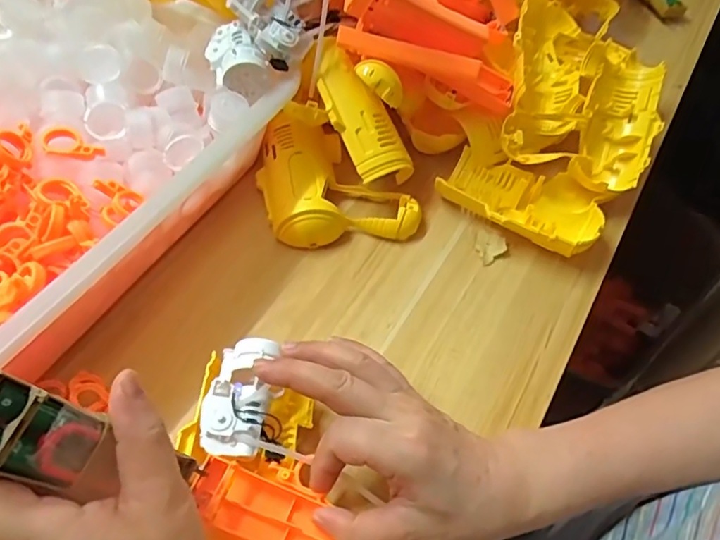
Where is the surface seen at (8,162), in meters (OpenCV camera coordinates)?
(-0.217, -0.066, 0.338)

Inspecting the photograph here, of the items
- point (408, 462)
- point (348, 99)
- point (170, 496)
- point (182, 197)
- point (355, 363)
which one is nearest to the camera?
point (170, 496)

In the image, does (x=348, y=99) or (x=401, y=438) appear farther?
(x=348, y=99)

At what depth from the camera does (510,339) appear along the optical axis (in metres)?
0.399

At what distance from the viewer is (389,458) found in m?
0.274

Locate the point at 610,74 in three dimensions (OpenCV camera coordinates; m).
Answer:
(0.221, -0.173, 0.484)

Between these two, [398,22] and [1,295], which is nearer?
[1,295]

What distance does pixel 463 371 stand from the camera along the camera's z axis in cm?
38.1

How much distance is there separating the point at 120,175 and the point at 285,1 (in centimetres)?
18.1

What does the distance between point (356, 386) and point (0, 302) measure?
0.627 ft

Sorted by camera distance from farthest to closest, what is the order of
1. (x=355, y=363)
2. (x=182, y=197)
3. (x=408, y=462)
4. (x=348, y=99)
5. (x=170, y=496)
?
(x=348, y=99)
(x=182, y=197)
(x=355, y=363)
(x=408, y=462)
(x=170, y=496)

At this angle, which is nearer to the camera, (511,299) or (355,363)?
(355,363)

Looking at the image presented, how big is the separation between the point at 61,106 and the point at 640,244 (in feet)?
2.641

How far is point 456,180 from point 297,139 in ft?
0.459

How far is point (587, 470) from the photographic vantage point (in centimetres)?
30.2

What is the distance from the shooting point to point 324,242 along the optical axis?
429 mm

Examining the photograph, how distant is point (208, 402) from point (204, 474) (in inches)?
1.57

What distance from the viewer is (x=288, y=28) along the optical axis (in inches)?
16.03

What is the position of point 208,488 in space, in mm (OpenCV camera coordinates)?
(-83, 120, 299)

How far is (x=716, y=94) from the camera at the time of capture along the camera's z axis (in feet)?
2.521

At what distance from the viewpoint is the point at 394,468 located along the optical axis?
274 mm

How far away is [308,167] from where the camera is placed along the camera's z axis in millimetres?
445
